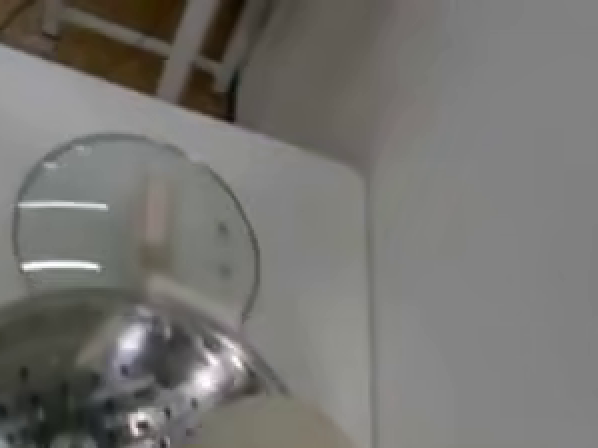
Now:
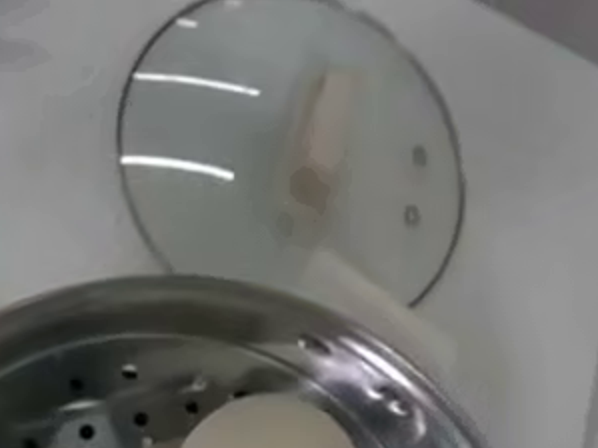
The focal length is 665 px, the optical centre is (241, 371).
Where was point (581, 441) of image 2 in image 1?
[371, 401]
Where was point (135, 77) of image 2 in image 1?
[19, 205]
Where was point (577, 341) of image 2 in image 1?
[355, 337]
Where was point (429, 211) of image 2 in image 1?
[235, 265]
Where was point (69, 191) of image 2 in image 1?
out of view
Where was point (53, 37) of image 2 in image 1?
out of view
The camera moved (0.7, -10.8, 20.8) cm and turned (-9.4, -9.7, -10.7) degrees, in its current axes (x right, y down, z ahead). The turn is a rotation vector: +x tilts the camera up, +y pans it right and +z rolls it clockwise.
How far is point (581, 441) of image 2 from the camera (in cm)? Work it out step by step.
Same point in image 1: (371, 401)
Lens distortion: small
With the camera's turn undone = (371, 401) rotated by (9.4, 9.7, 10.7) degrees = (495, 327)
Shift in y = 327 − 441 = -114 px
Pixels from centre = 327 − 371 = -44 px
Depth = (focal length × move down − pixels from centre × move ahead) / shift = (665 × (-10.8) − (-44) × 20.8) / (-114) = (-7182 − (-915.2)) / (-114) = -6266.8 / (-114) = 55.0 cm
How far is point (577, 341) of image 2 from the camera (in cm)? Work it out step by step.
Same point in image 1: (355, 337)
Lens distortion: small
With the camera's turn undone = (355, 337) rotated by (9.4, 9.7, 10.7) degrees = (494, 256)
Shift in y = 256 − 341 = -85 px
Pixels from centre = 256 − 371 = -115 px
Depth = (focal length × move down − pixels from centre × move ahead) / shift = (665 × (-10.8) − (-115) × 20.8) / (-85) = (-7182 − (-2392)) / (-85) = -4790 / (-85) = 56.4 cm
